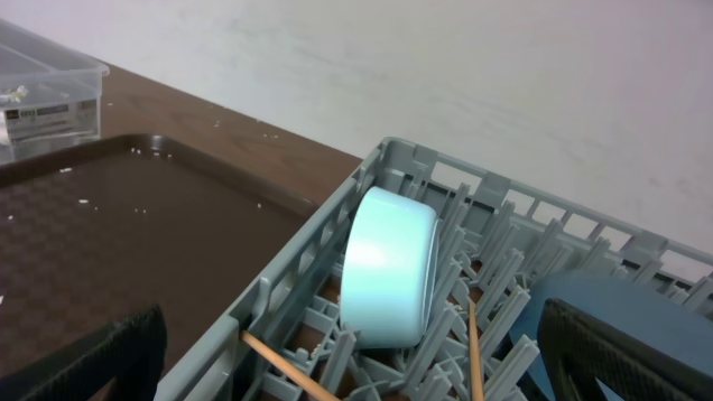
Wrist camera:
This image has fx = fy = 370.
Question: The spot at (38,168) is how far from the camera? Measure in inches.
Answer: 14.7 inches

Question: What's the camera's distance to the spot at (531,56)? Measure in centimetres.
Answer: 51.2 centimetres

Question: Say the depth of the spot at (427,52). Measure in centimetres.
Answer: 54.6 centimetres

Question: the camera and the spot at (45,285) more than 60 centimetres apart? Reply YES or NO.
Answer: NO

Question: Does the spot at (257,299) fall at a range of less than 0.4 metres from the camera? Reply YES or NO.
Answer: YES

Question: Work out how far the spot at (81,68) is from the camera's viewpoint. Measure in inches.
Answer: 15.1 inches

